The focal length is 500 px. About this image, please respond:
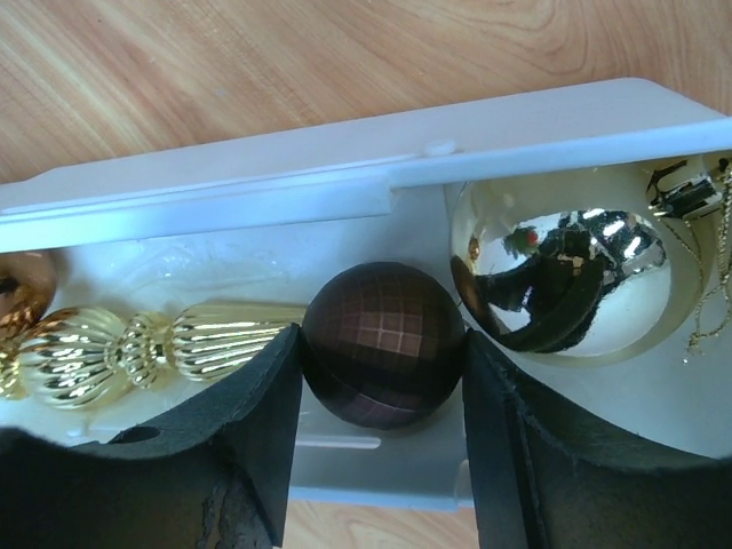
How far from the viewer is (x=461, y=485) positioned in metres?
0.130

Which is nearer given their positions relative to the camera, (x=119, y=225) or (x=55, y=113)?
(x=119, y=225)

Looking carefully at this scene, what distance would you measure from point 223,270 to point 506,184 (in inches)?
4.49

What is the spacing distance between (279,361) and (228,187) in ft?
0.130

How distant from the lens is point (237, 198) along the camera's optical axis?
9.4 centimetres

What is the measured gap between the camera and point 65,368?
0.180 m

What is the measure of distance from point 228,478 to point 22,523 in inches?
1.37

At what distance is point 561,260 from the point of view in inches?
3.96

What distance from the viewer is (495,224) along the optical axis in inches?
4.17

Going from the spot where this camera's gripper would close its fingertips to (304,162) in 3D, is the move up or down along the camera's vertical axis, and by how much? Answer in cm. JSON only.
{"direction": "up", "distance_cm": 4.3}

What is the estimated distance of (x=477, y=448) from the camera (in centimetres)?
11.5

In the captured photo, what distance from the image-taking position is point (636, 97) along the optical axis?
3.90 inches

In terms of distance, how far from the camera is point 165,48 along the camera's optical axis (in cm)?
14.7

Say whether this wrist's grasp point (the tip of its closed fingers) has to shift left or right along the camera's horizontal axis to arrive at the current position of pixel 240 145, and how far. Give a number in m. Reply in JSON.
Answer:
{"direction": "left", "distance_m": 0.042}

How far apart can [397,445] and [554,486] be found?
86 mm

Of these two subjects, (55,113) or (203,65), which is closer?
(203,65)

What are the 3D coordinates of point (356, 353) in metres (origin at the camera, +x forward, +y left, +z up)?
(0.124, 0.002, -0.020)

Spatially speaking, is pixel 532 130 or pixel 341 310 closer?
pixel 532 130

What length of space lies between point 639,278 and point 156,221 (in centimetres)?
9.9

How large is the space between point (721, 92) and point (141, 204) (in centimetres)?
13.6

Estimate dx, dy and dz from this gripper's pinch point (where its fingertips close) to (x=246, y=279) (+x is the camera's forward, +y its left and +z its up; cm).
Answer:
(3.0, 4.9, 1.7)

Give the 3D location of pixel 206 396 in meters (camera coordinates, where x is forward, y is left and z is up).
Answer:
(0.094, 0.030, -0.023)

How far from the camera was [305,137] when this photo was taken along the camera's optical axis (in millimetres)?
134

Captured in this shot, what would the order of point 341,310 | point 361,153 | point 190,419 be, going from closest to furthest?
1. point 190,419
2. point 361,153
3. point 341,310

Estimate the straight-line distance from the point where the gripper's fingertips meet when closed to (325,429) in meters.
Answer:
0.037

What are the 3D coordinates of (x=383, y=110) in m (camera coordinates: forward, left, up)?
(0.140, -0.005, 0.046)

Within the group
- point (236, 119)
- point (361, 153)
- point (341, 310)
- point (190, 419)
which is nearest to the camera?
point (190, 419)
